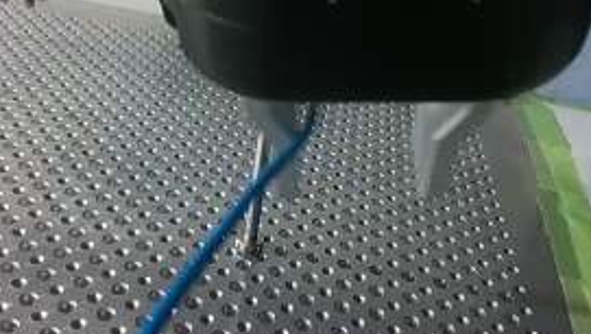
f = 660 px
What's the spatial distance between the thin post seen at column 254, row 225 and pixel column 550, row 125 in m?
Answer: roughly 0.386 metres
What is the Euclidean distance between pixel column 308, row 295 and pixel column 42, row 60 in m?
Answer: roughly 0.366 metres
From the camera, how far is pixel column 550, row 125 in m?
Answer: roughly 0.654 metres
